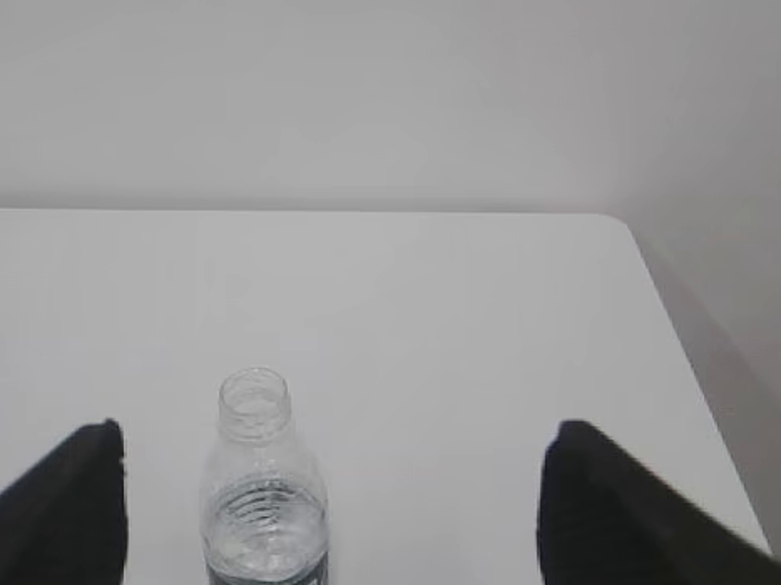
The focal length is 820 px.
The straight-line distance between the gripper tips and the bottle is 25.9 cm.
